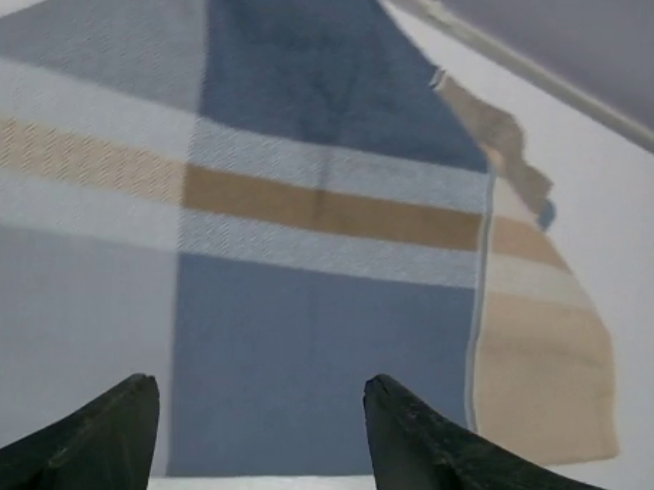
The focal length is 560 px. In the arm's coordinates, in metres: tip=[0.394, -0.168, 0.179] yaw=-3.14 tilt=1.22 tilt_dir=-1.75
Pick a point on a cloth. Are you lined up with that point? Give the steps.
Cloth: pixel (201, 181)
Going straight down, the gripper lands at: (134, 436)
Gap right in the picture ≈ 0.025 m
Gap up in the picture ≈ 0.146 m
Picture right, in the arm's axes = (cos(yaw), sin(yaw)) = (cos(-3.14), sin(-3.14)) = (-1.000, -0.002)
Picture up, in the arm's axes = (-sin(yaw), cos(yaw)) = (0.002, -1.000)
Move = gap right × picture right + gap up × picture up = 0.025 × (-1.000, -0.002) + 0.146 × (0.002, -1.000) = (-0.025, -0.146) m
Goal = tip + move = (0.394, -0.168) + (-0.025, -0.146) = (0.369, -0.314) m
Distance to move = √((-0.025)² + (-0.146)²) = 0.148 m
Lined up (within 0.02 m)? 0.148 ≥ 0.02, so no
